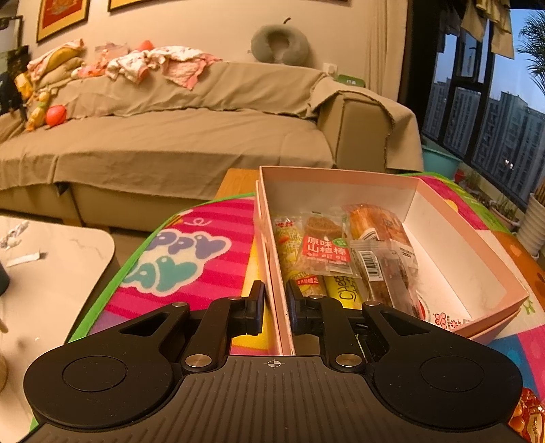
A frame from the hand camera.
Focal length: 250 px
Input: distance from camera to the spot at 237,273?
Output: The spot at 237,273 sits about 21.0 cm away.
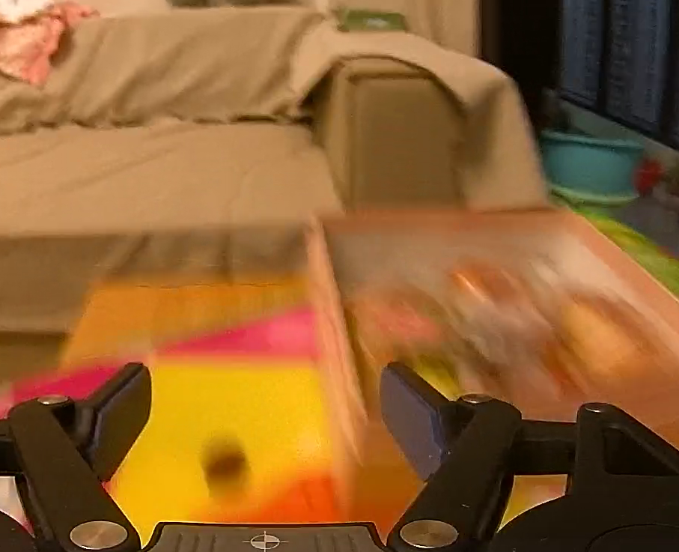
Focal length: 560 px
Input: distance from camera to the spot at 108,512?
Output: The spot at 108,512 sits about 6.1 cm away.
